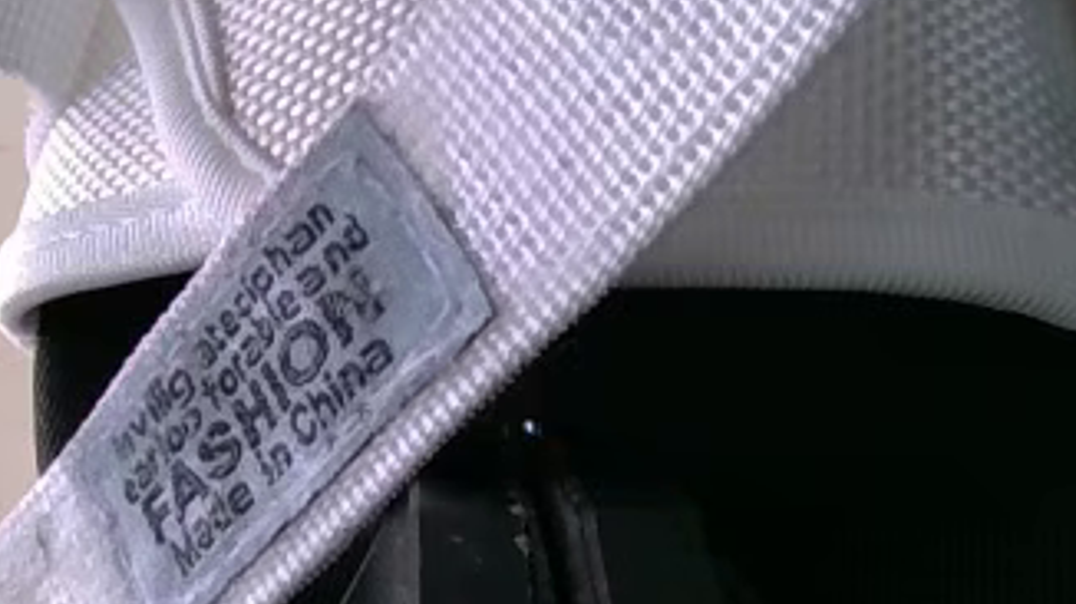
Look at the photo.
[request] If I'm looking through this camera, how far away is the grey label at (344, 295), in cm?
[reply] It's about 8.5 cm away.
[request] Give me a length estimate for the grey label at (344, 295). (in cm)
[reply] It's 3.2 cm long.
